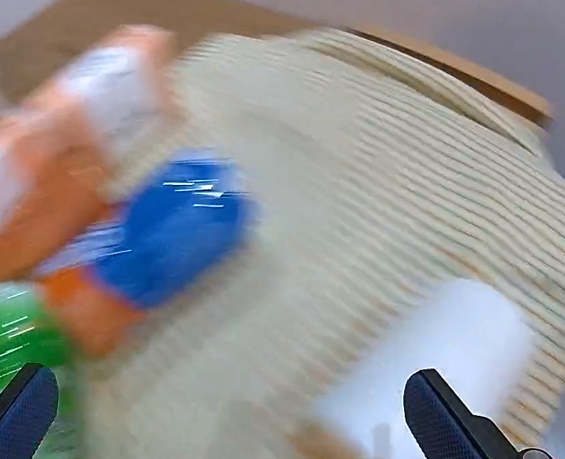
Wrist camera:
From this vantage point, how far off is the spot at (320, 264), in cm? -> roughly 26.2 centimeters
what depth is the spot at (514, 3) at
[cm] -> roughly 64.3 centimeters
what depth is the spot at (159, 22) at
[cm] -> roughly 109.4 centimeters
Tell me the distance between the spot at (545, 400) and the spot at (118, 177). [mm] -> roughly 332 millimeters
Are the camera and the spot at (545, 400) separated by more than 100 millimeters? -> yes
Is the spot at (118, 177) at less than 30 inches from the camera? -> yes
